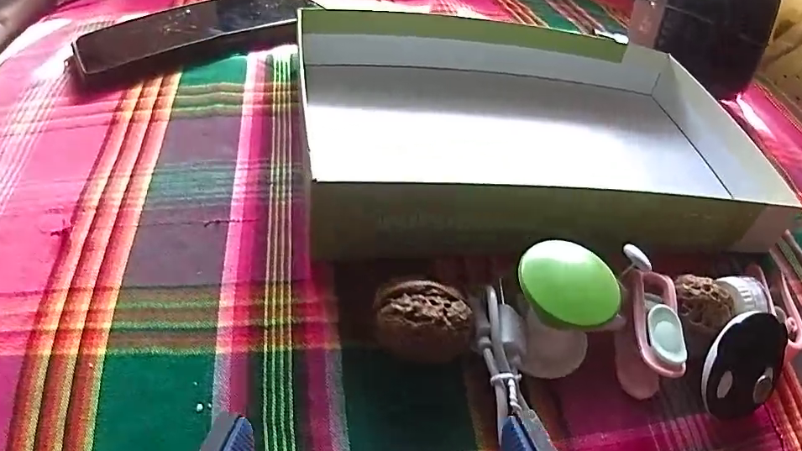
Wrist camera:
In a camera frame with z pointing forward, is the z-offset from the dark phone at (200, 30) to the brown walnut at (424, 317) negative or positive?
=> negative
In photo terms, if a rope tied to the open green-and-white cardboard box at (544, 215) is pulled leftwards, does the open green-and-white cardboard box at (544, 215) move toward the centre or away from the centre?
=> toward the centre
With a gradient filter shading the lower part of the frame, which of the dark phone at (200, 30) or the brown walnut at (424, 317) receives heavier shading?
=> the brown walnut
From the camera's view, is it untrue that the dark phone at (200, 30) is not to the left of the brown walnut at (424, 317)?
=> yes
Someone says the dark phone at (200, 30) is nearer to the camera than the brown walnut at (424, 317). Are they right?
=> no
